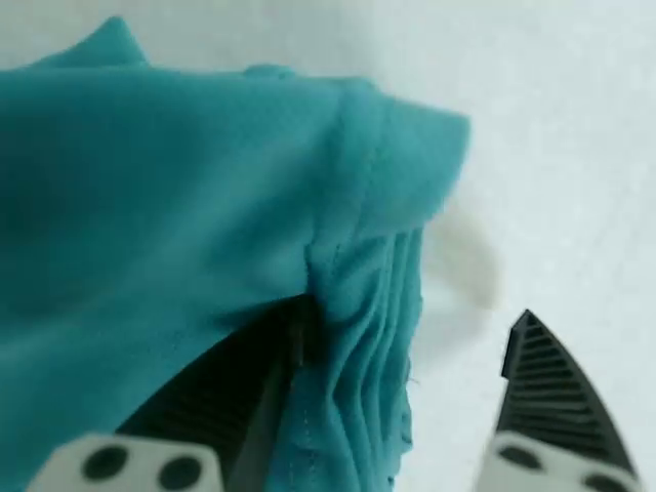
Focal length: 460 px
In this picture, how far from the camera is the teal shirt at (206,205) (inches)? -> Somewhere near 4.3 inches.
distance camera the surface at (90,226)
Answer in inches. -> It's 4.4 inches away.
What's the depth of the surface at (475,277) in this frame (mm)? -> That's 127 millimetres.
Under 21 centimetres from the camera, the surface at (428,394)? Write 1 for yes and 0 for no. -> 1
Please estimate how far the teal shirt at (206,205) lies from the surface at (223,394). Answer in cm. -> Roughly 4.4 centimetres.
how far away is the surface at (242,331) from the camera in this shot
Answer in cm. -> Its depth is about 11.2 centimetres.
